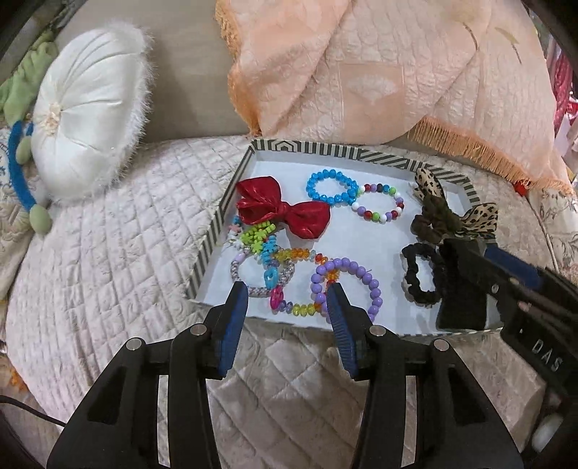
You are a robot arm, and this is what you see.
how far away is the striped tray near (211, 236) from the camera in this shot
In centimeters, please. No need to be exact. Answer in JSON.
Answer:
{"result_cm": 20}
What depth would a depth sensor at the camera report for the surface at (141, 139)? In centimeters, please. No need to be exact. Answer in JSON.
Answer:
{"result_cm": 41}
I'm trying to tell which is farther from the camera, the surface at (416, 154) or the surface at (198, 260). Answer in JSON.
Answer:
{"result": "surface at (416, 154)"}
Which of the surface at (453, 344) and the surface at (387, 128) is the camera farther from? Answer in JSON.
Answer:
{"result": "surface at (387, 128)"}
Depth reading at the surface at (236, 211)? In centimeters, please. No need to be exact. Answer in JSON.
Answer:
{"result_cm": 25}
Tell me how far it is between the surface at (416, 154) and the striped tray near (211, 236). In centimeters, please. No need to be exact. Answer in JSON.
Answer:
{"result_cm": 36}
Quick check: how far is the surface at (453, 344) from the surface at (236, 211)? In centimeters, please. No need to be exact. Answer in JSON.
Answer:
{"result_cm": 28}
